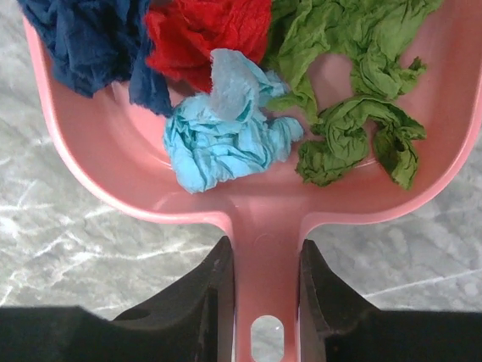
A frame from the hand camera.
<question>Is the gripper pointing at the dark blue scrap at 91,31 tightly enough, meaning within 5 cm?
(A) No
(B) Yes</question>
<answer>(A)</answer>
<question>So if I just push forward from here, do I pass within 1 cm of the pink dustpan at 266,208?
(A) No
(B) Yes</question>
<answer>(A)</answer>
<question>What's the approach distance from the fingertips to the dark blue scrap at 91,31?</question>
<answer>1.9 cm.</answer>
